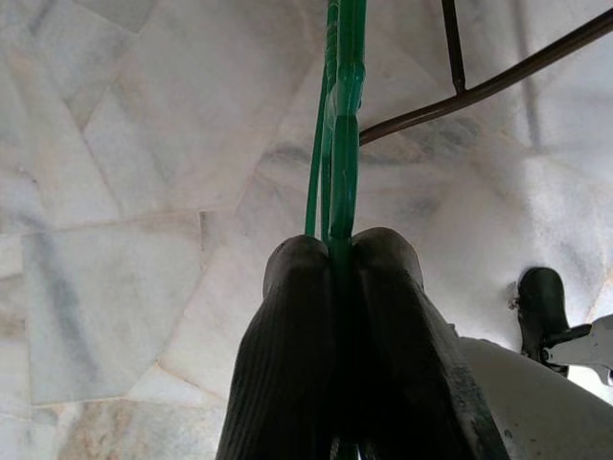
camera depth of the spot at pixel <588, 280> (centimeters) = 62.7
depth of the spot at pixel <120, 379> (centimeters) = 69.2
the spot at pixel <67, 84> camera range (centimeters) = 74.2
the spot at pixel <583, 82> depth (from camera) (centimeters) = 65.0
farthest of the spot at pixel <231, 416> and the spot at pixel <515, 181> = spot at pixel <515, 181>
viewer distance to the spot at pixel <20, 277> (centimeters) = 72.1
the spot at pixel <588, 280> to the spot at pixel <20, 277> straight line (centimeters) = 100.0
